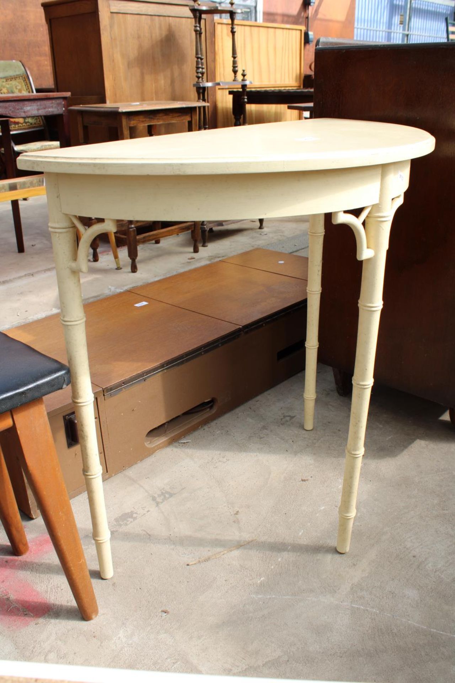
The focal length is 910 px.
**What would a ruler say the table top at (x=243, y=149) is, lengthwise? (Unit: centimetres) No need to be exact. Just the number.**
71

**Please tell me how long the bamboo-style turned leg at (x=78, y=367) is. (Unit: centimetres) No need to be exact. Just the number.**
76

